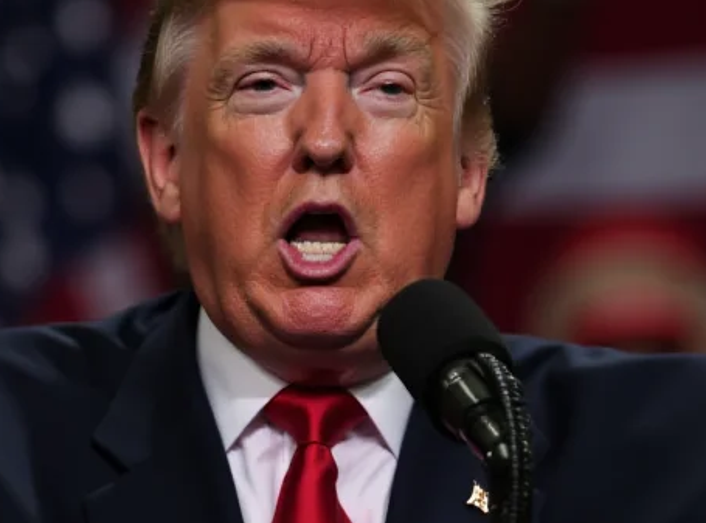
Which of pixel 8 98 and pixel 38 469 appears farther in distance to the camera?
pixel 8 98

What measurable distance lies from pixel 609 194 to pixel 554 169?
131 mm

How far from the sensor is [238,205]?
345 centimetres

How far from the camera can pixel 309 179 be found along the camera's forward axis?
3.40 m

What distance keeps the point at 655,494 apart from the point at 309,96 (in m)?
0.45

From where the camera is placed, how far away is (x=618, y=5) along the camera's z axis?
8.02 metres

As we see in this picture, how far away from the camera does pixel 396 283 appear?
11.2 ft

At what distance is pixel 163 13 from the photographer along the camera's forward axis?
12.1 feet

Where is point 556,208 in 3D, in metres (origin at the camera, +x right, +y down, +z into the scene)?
(0.39, -0.10, 7.82)

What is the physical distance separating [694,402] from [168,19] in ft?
1.94

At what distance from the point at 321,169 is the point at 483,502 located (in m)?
0.33

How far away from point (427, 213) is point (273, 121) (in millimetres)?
156

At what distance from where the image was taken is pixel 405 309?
2746mm

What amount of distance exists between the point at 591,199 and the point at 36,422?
14.4ft

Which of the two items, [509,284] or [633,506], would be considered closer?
[633,506]

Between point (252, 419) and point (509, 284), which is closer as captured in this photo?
point (252, 419)

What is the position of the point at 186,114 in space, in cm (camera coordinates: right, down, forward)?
(-15, -13, 364)

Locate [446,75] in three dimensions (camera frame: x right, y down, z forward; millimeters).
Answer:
(83, -167, 3616)

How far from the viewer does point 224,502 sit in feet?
11.3

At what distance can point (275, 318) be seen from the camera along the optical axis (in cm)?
341

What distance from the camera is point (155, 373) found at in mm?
3643
